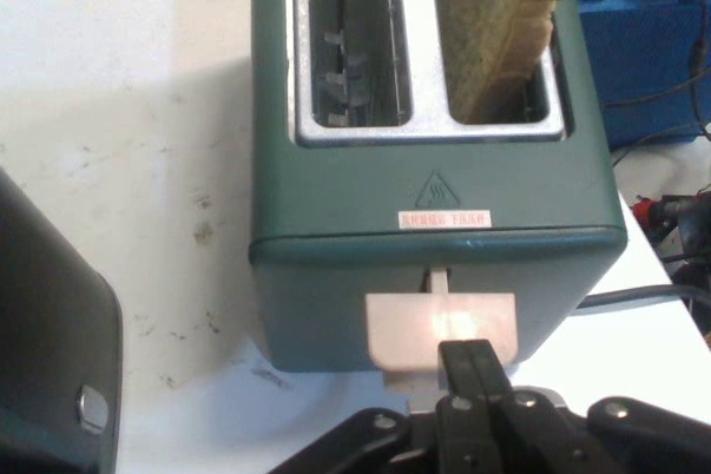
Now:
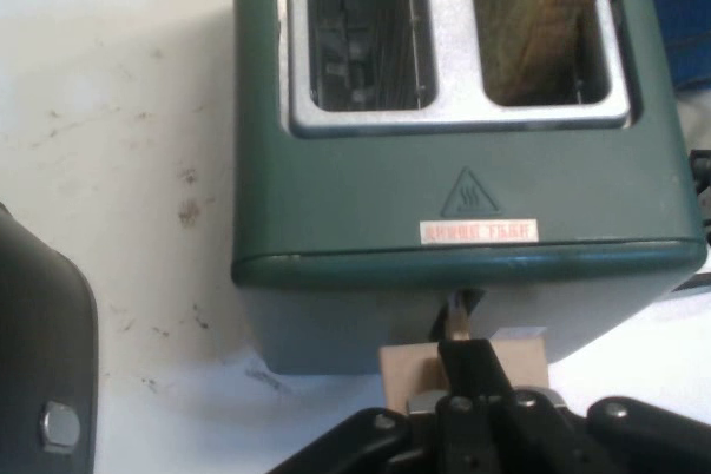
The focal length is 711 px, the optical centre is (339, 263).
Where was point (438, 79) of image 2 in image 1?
[413, 103]
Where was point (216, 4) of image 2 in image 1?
[229, 56]
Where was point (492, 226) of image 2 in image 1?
[455, 215]
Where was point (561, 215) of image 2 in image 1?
[510, 207]
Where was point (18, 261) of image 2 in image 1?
[63, 261]
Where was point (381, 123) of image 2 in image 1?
[368, 136]
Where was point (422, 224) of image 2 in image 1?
[400, 213]
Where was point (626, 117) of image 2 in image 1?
[562, 133]
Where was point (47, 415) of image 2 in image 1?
[83, 396]
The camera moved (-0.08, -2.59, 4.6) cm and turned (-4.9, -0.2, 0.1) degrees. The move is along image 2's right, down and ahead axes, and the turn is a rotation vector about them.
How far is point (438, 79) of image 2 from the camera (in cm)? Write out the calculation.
In image 1: (413, 103)
Lens distortion: small
Without the rotation = (413, 103) rotated by (4.9, 0.2, -0.1) degrees = (417, 37)
Disparity in y = 37 - 79 = -42 px
Pixels from centre = 37 - 263 = -226 px
Depth = (focal length · move down - pixels from centre · move ahead) / disparity = (711 · (-2.59) - (-226) · 4.6) / (-42) = (-1841.49 - (-1039.6)) / (-42) = -801.89 / (-42) = 19.1 cm
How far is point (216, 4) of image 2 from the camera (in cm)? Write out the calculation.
In image 1: (229, 56)
Lens distortion: small
Without the rotation = (229, 56) rotated by (4.9, 0.2, -0.1) degrees = (228, -11)
Disparity in y = -11 - 4 = -15 px
Pixels from centre = -11 - 263 = -274 px
Depth = (focal length · move down - pixels from centre · move ahead) / disparity = (711 · (-2.59) - (-274) · 4.6) / (-15) = (-1841.49 - (-1260.4)) / (-15) = -581.09 / (-15) = 38.7 cm
